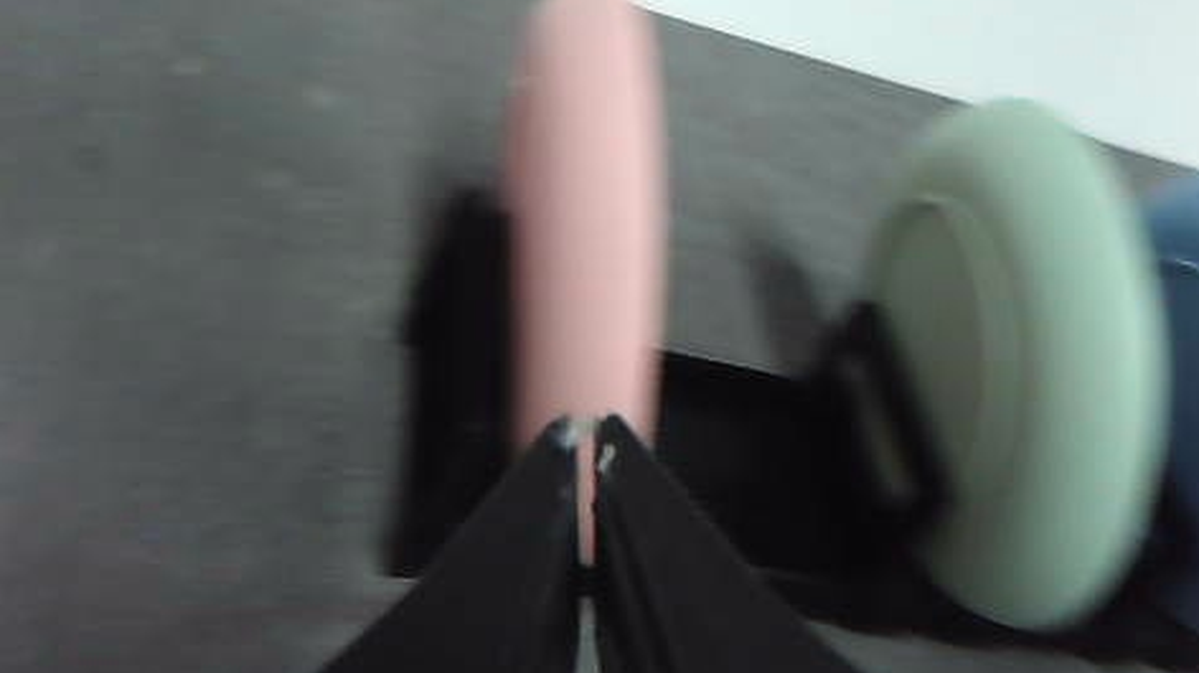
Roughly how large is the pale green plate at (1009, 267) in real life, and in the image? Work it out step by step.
Actual size ≈ 18.0 cm
Edge pixels: (976, 109), (1080, 619)
Size in the image = √((1080 − 976)² + (619 − 109)²) = 520 px
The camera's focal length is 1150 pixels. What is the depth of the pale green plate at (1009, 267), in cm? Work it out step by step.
Distance from the camera = focal length × actual size / size in the image = 1150 × 18.0 / 520 = 39.8 cm
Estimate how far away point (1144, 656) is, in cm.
49.5
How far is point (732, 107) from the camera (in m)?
0.75
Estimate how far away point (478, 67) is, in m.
0.66
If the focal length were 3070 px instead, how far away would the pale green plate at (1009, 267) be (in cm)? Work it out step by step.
Distance from the camera = focal length × actual size / size in the image = 3070 × 18.0 / 520 = 106.3 cm
